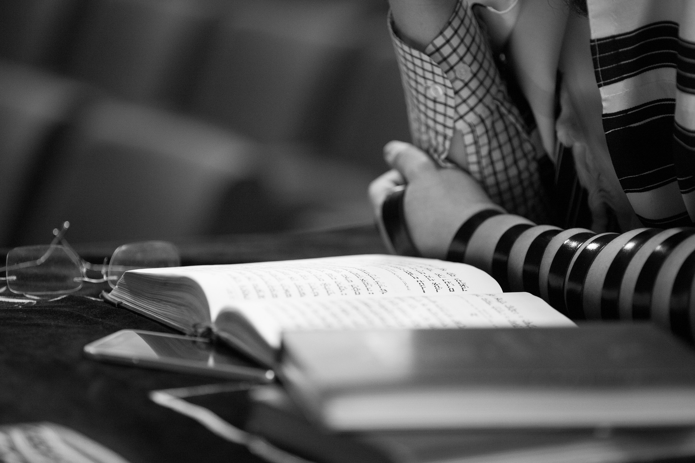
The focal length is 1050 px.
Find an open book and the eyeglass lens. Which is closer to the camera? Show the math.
Open book: at (326, 300), depth ≈ 55.9 cm
Eyeglass lens: at (45, 273), depth ≈ 73.5 cm
Compare the depths: 55.9 < 73.5
Answer: open book
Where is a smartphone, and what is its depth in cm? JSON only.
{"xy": [174, 355], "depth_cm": 52.7}
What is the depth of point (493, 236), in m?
0.688
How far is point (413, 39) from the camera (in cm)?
75.6
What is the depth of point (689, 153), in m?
0.602
